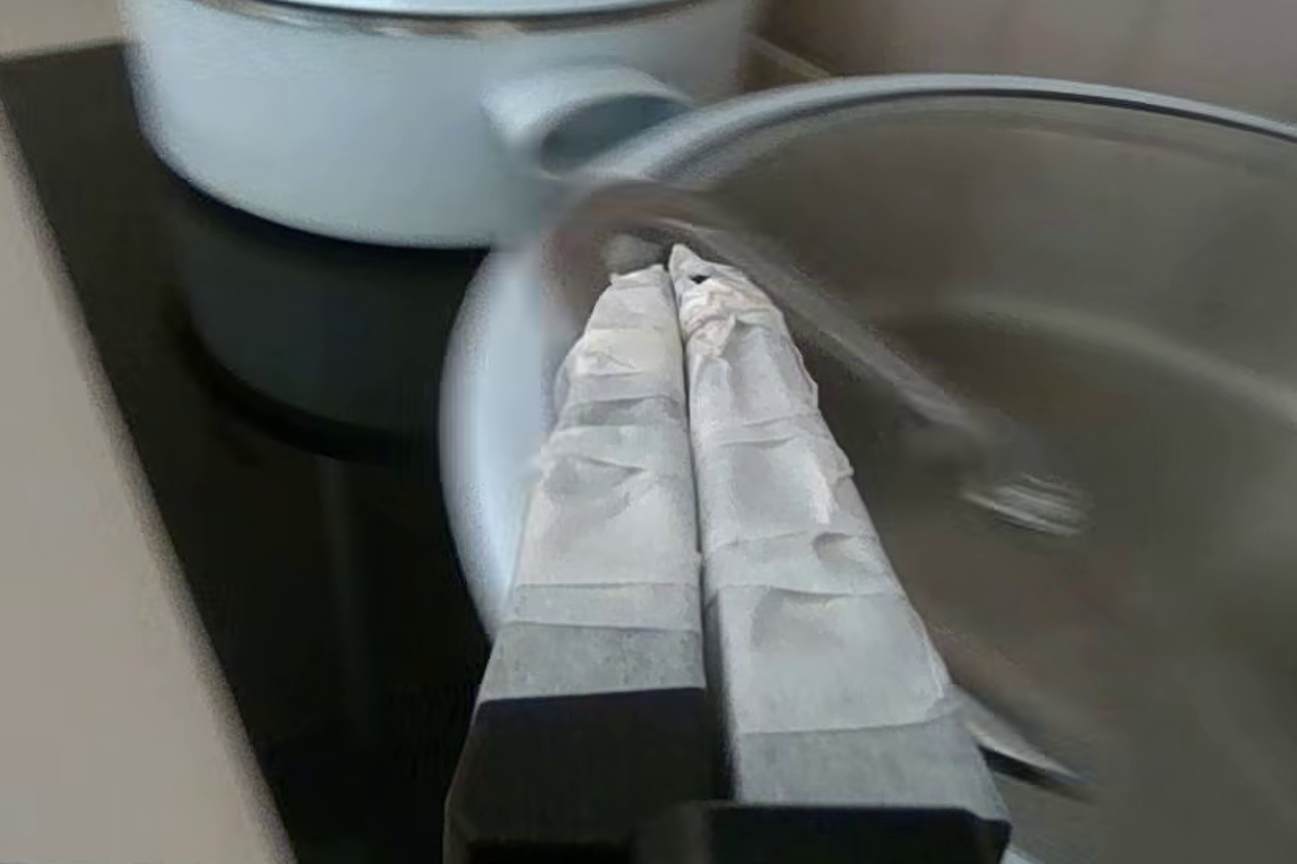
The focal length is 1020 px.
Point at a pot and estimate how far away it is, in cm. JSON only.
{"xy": [434, 22], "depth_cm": 38.9}
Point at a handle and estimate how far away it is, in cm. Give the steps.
Location: (566, 112)
Opposite edges: (505, 147), (649, 75)
Span in the image = sqrt((649 - 505)^2 + (147 - 75)^2) = 161 px
Real span: about 6.5 cm
Depth = focal length * real span / span in the image = 1020 * 6.5 / 161 = 41.2 cm
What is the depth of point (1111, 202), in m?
0.366
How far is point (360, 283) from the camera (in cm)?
44.3
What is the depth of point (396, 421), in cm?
37.3
